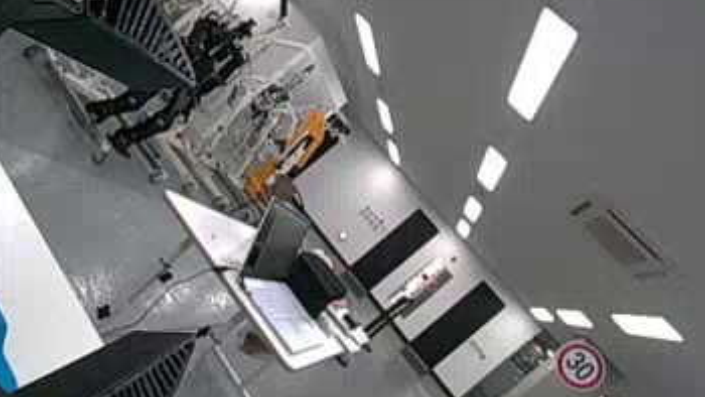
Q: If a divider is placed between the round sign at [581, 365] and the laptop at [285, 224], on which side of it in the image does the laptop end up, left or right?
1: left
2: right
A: 1
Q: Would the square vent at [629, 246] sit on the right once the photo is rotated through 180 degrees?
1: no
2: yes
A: 1
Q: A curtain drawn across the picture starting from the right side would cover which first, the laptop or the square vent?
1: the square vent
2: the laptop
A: 1
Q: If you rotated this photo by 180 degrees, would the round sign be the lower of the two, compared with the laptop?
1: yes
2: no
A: 2
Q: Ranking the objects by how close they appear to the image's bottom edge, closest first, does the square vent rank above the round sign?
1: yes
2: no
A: 2
